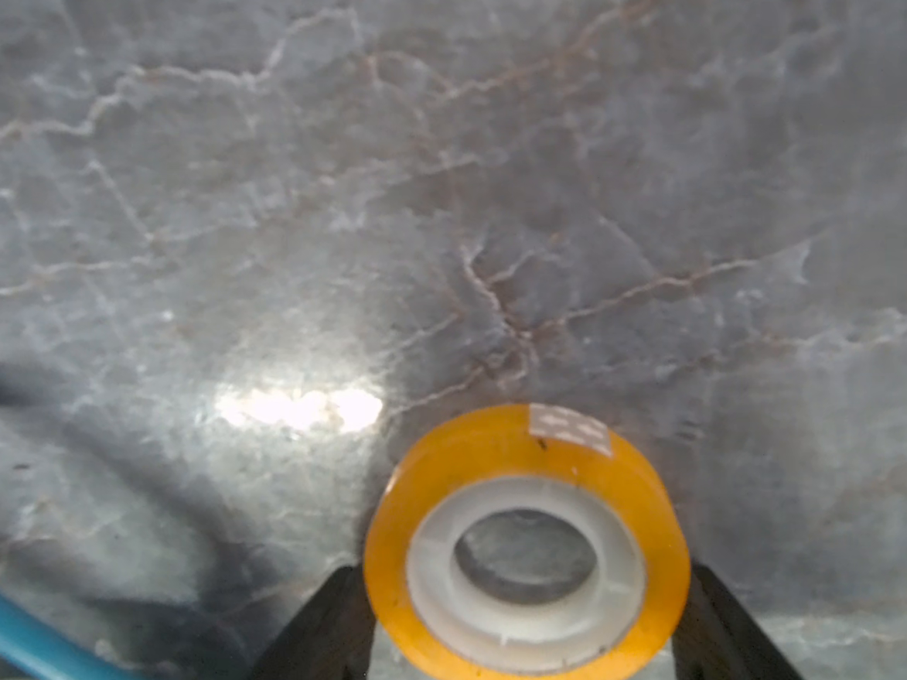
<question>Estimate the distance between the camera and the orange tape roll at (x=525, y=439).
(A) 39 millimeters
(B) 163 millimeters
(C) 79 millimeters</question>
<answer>C</answer>
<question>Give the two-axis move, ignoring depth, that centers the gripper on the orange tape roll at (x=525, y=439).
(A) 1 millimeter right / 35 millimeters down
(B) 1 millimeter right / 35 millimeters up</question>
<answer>B</answer>
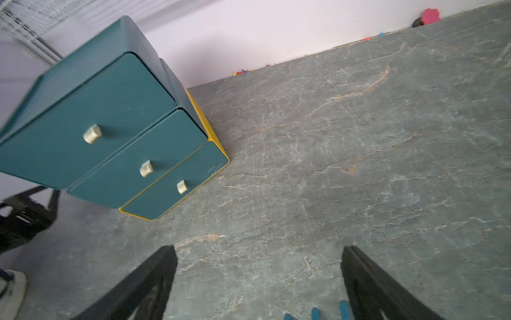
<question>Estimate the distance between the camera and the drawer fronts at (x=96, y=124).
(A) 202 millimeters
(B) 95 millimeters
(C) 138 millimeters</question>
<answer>A</answer>
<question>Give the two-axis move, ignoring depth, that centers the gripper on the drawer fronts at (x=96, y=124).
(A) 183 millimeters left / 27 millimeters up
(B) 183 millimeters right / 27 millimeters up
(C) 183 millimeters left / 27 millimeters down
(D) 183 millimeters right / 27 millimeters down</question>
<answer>A</answer>
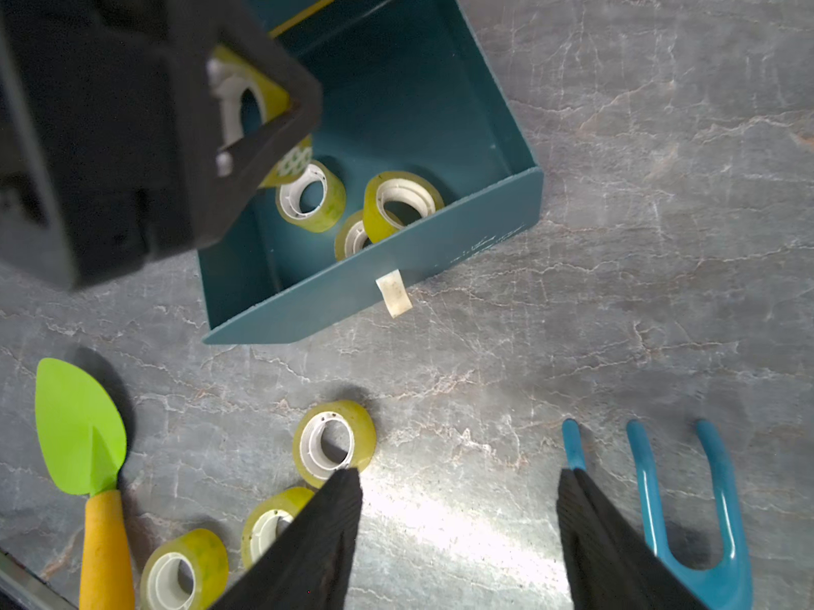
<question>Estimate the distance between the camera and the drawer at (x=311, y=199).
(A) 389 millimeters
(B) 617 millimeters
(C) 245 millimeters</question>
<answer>C</answer>
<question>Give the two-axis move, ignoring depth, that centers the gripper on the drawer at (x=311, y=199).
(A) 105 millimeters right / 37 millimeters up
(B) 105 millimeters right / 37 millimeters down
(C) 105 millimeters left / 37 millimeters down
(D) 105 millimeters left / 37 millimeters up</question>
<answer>D</answer>
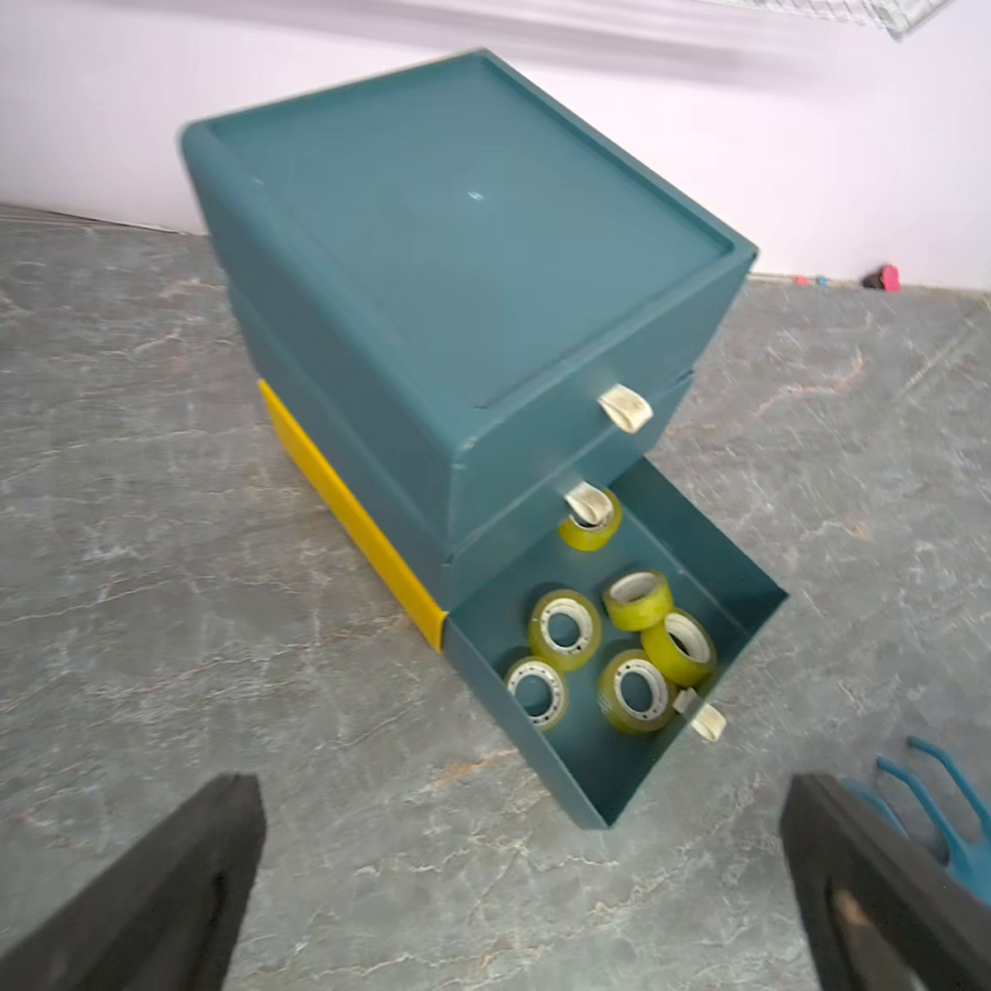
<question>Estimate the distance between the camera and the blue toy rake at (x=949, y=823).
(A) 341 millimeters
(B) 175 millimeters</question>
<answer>A</answer>
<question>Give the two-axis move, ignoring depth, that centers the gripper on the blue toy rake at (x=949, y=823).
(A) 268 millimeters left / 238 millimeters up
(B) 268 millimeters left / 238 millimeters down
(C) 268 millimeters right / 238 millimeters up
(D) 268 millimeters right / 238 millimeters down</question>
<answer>D</answer>
